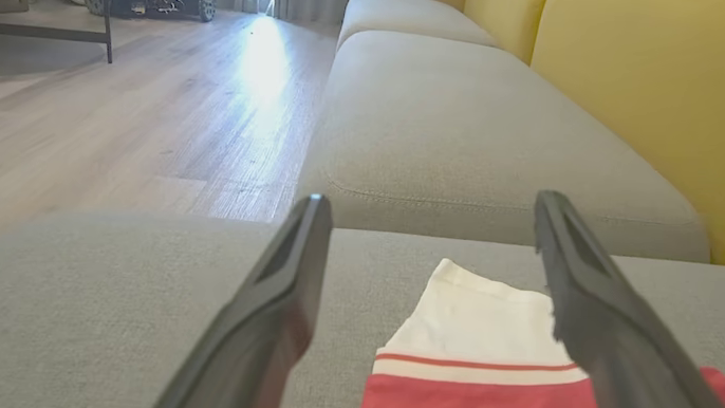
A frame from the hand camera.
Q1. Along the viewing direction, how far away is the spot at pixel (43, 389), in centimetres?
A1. ~29.3 centimetres.

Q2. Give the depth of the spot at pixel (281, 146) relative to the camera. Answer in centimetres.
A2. ~157.5 centimetres.

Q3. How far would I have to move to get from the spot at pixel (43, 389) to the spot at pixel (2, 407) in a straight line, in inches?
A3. ~0.7 inches.

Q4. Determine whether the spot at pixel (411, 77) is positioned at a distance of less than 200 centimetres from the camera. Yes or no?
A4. Yes.

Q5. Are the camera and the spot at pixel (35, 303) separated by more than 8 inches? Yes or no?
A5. Yes.

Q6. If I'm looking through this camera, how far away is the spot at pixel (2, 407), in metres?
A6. ~0.283 metres.

